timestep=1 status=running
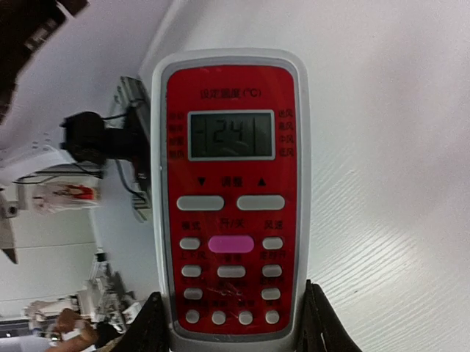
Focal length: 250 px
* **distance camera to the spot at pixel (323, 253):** 0.222 m.
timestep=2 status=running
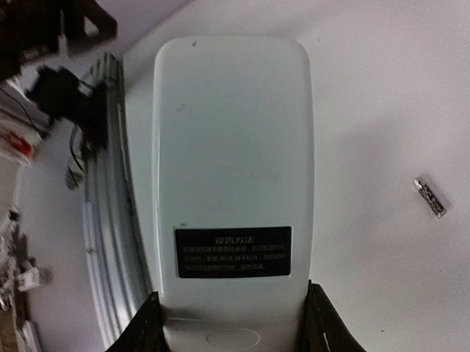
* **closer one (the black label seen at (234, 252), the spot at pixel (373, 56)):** The black label seen at (234, 252).
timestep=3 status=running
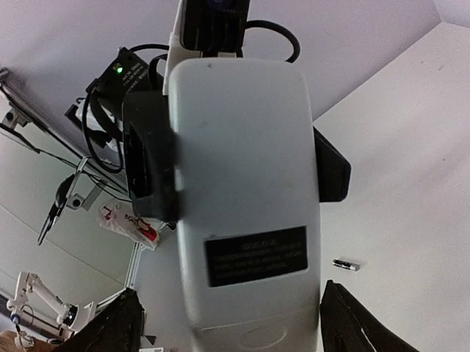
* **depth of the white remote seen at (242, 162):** 0.083 m.
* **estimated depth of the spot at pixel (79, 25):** 0.462 m.
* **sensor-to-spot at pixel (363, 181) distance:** 0.408 m.
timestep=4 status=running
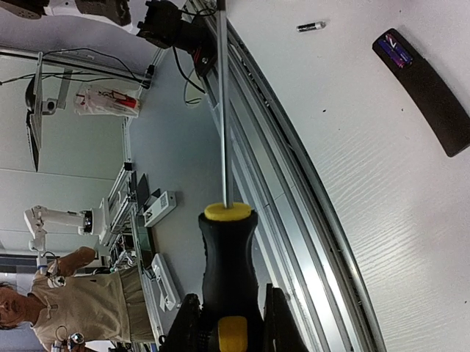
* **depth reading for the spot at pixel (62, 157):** 1.414 m.
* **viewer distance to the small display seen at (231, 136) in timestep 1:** 0.077 m.
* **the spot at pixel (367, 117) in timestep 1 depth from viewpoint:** 0.191 m.
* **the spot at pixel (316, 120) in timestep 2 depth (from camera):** 0.256 m.
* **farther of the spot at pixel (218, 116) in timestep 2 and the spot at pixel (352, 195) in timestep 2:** The spot at pixel (352, 195) in timestep 2.
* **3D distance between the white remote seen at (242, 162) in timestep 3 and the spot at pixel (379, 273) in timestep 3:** 0.323 m.
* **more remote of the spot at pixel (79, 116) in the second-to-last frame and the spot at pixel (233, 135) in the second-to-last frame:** The spot at pixel (79, 116) in the second-to-last frame.
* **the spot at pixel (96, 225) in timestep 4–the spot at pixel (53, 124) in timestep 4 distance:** 0.784 m.
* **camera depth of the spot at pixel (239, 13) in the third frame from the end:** 0.385 m.
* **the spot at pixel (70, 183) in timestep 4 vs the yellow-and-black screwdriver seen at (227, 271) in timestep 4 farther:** The spot at pixel (70, 183) in timestep 4.
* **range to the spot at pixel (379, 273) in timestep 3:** 0.291 m.
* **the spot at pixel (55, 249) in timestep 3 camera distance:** 1.426 m.
